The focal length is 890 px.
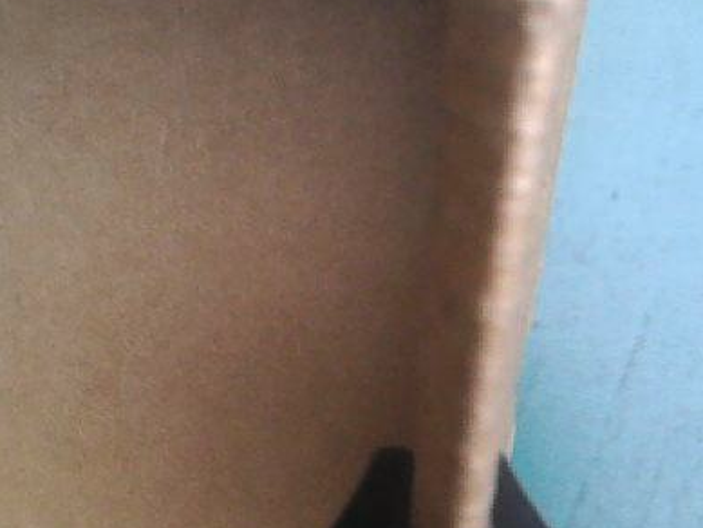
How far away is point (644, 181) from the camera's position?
26.6 centimetres

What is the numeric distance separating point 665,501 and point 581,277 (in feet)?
0.232

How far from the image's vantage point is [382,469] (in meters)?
0.108

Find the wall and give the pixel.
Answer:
(496, 245)

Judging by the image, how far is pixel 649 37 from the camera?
0.888ft

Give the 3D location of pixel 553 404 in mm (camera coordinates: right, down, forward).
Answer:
(61, 42, 263)

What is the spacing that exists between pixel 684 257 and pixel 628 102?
5.1cm

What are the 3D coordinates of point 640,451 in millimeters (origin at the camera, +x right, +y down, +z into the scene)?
(86, 56, 259)

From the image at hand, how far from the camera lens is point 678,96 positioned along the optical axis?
0.268 m

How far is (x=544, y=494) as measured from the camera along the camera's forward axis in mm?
261

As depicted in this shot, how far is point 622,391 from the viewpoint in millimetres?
261

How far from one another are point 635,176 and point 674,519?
0.103 meters

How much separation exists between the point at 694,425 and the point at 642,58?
11.3cm

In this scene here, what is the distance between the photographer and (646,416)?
26.0cm

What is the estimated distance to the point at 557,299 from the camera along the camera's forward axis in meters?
0.266
